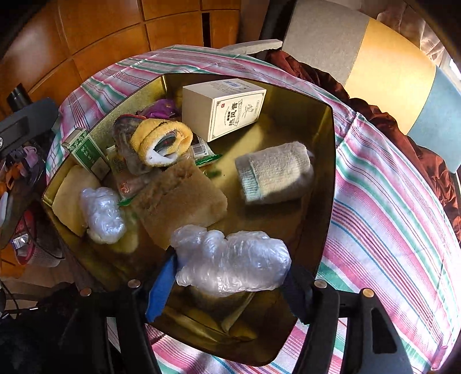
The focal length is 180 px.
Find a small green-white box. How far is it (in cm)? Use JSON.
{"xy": [79, 143], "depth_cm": 13.6}
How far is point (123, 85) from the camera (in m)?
0.34
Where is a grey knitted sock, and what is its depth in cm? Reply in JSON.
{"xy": [274, 174], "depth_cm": 14.0}
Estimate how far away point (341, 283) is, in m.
0.13
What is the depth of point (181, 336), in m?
0.08
